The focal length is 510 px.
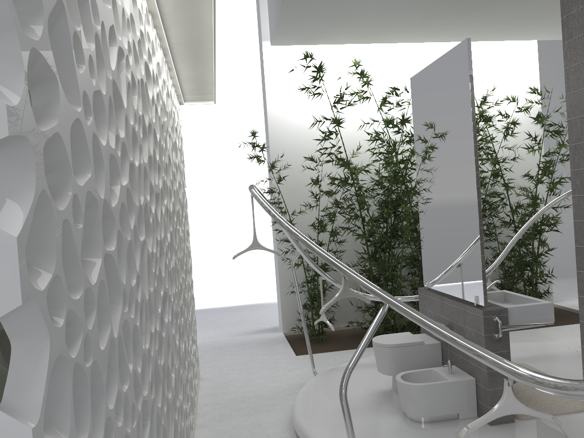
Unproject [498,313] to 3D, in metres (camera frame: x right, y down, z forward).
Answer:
(1.51, 0.69, 3.70)

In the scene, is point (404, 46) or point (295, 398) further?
point (404, 46)

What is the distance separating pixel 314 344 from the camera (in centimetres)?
700

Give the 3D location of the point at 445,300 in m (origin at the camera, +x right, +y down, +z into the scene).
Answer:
(1.30, 0.69, 4.29)

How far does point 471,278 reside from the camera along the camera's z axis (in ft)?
12.8

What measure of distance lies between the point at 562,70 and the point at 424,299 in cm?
844

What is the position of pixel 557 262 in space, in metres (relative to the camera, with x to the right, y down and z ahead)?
(5.63, 0.91, 10.73)

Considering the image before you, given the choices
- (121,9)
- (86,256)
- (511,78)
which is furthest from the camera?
(511,78)

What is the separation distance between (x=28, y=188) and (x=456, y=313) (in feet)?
12.4

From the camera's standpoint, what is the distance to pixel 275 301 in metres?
10.3

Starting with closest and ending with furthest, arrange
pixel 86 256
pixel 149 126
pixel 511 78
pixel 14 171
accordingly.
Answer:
1. pixel 14 171
2. pixel 86 256
3. pixel 149 126
4. pixel 511 78

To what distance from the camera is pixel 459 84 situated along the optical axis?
12.7 feet

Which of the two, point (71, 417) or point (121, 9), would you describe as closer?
point (71, 417)

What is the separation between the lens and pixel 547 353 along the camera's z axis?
529cm

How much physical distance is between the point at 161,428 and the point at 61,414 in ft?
4.66

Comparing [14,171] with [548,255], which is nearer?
[14,171]

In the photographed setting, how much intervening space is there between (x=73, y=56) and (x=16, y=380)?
75 centimetres

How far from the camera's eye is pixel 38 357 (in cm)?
88

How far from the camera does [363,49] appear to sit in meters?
7.78

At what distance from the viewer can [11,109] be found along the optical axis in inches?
31.4

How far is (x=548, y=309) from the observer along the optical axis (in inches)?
149

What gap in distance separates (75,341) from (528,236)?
7.28 metres

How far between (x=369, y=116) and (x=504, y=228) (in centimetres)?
284
